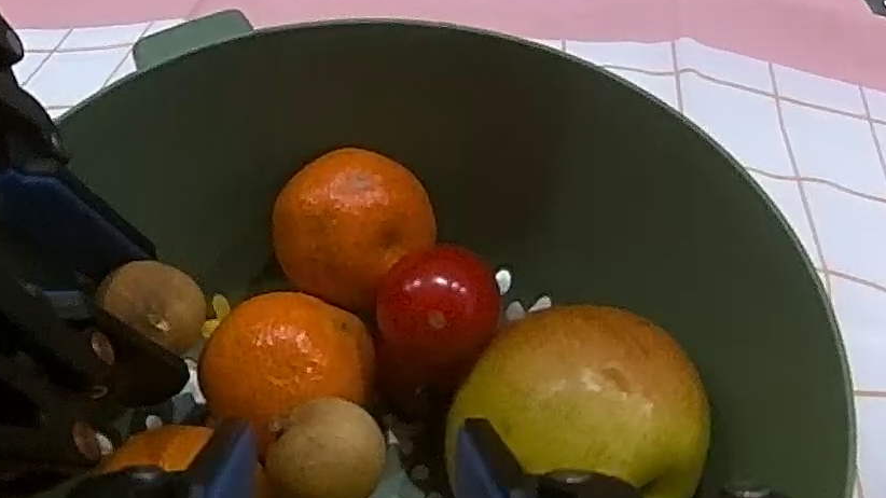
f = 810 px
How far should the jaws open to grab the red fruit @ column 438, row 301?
roughly 3 cm
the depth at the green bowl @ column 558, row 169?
roughly 21 cm
